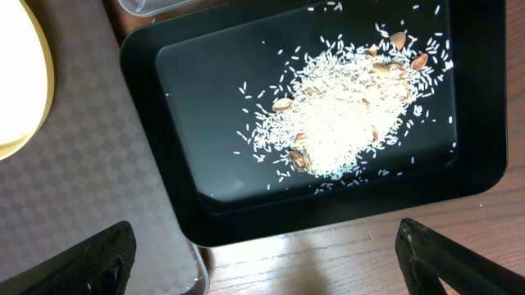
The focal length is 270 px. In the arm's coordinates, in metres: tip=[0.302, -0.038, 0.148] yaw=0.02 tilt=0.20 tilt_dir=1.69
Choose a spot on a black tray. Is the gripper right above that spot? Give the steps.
Black tray: pixel (190, 56)
Spot straight below the gripper: (264, 145)
Gap right in the image: about -0.064 m
Gap up in the image: about 0.078 m
Image right, in the arm's axes = (cos(yaw), sin(yaw)) = (cos(0.02), sin(0.02)) = (1.000, 0.020)
Image up, in the arm's axes = (-sin(yaw), cos(yaw)) = (-0.020, 1.000)
Move = gap right * image right + gap up * image up = -0.064 * (1.000, 0.020) + 0.078 * (-0.020, 1.000) = (-0.066, 0.077) m
Target = tip + move = (0.302, -0.038) + (-0.066, 0.077) = (0.236, 0.039) m
Length of the move = sqrt((-0.066)^2 + 0.077^2) = 0.101 m
Lined up (within 0.02 m)? 0.101 >= 0.02, so no
